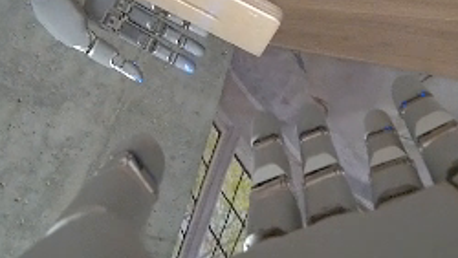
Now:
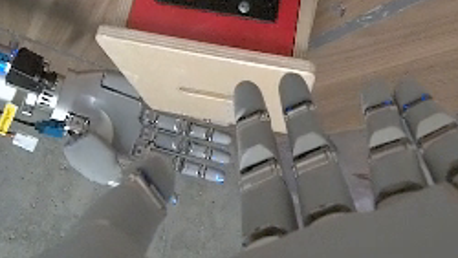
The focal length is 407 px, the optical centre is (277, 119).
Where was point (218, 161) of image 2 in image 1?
[191, 52]
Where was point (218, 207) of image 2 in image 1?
[180, 85]
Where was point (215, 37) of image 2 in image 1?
out of view
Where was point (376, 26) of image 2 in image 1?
out of view
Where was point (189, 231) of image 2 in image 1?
[148, 100]
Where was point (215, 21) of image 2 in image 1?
out of view
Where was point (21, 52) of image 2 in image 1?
out of view
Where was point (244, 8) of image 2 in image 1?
out of view
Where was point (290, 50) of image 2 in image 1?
out of view
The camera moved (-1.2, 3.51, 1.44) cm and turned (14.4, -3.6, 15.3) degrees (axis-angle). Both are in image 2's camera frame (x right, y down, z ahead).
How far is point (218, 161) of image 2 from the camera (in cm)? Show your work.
In image 1: (191, 52)
Lens distortion: small, but non-square pixels can throw off triangulation
Depth by eye ≈ 49.9 cm
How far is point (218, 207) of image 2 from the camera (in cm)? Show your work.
In image 1: (180, 85)
Lens distortion: small, but non-square pixels can throw off triangulation
Depth by eye ≈ 95.6 cm
